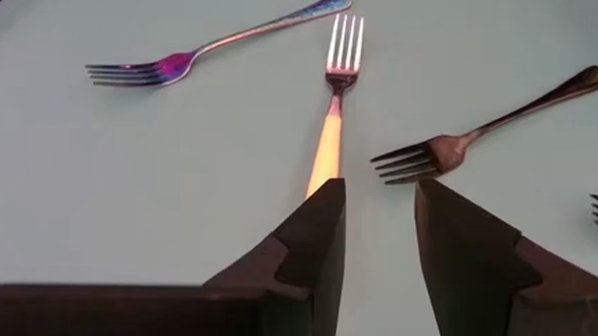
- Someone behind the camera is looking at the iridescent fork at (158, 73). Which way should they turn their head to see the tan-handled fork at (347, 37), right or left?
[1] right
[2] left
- 1
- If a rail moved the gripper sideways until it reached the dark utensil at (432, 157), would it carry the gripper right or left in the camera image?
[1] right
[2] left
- 1
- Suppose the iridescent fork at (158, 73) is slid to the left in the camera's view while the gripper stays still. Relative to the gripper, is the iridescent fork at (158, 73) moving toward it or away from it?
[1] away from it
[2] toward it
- 1
